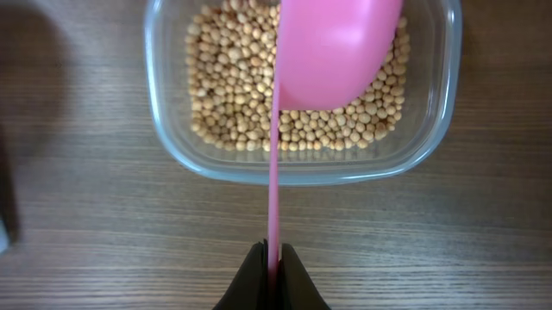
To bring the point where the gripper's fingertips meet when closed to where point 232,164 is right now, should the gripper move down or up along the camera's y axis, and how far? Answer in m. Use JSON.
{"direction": "up", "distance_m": 0.029}

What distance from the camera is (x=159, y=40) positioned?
5.54 inches

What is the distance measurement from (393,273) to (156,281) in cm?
21.2

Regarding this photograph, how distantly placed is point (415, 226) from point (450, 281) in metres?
0.066

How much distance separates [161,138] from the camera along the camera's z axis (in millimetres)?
148

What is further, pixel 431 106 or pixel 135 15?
pixel 135 15

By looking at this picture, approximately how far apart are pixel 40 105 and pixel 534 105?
0.389 m

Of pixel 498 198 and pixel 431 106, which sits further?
pixel 498 198

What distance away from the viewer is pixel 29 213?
23.4cm

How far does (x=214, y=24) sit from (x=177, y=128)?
71mm

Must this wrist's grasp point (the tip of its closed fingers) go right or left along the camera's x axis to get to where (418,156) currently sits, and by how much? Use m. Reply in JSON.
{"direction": "right", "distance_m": 0.080}

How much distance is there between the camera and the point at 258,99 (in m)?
0.188

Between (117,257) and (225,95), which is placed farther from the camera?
(117,257)

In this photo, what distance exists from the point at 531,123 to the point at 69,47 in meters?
0.365

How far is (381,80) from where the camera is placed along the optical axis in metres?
0.179

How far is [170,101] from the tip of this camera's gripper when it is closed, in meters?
0.103

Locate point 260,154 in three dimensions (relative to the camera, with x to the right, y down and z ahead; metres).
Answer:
(-0.008, 0.000, 0.180)

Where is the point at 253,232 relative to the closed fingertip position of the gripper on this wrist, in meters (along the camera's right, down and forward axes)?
(-0.017, 0.032, 0.145)

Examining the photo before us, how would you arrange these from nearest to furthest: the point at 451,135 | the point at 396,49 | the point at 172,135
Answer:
the point at 172,135 → the point at 396,49 → the point at 451,135

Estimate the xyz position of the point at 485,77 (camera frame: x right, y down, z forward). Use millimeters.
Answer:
(165, -60, 215)

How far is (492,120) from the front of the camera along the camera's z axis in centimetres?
22.2

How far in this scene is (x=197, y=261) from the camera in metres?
0.244

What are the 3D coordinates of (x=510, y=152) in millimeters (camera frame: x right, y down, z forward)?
(195, -1, 227)

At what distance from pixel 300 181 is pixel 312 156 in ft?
0.106

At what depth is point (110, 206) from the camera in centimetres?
23.3

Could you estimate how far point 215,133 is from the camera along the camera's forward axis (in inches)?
7.07

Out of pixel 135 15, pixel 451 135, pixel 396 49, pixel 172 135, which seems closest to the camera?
pixel 172 135
